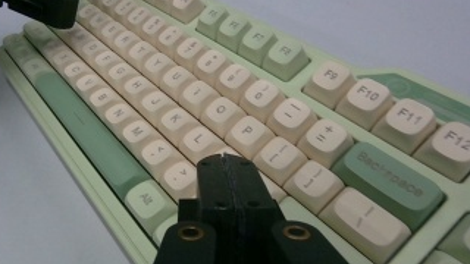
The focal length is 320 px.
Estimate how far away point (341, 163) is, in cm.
12.9
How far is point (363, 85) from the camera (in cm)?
14.1
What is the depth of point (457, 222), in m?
0.11
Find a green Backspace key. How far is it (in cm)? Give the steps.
Location: (391, 184)
Edge pixels: (374, 201), (401, 165)
Apparent size = √((401 - 374)² + (201 - 165)²) = 45 px
Real size ≈ 1.7 cm
Depth = focal length × real size / apparent size = 320 × 1.7 / 45 = 12.1 cm
